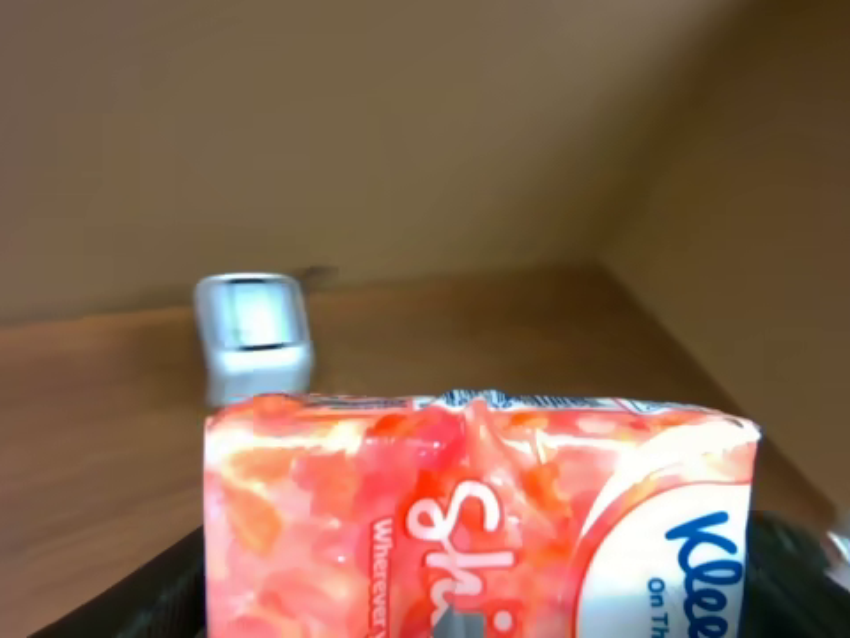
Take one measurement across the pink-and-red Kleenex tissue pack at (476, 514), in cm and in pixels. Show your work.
Physical span ≈ 6.8 cm
Endpoints: (206, 514), (748, 514)
Span in the image = 748 - 206 = 542 px
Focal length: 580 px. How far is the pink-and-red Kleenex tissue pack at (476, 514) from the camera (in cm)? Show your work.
Distance = focal length * physical span / span in the image = 580 * 6.8 / 542 = 7.3 cm
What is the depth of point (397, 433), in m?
0.071
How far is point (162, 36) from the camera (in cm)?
46.3
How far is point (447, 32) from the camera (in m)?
0.616
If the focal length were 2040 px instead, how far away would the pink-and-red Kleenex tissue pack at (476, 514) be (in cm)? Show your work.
Distance = focal length * physical span / span in the image = 2040 * 6.8 / 542 = 25.6 cm
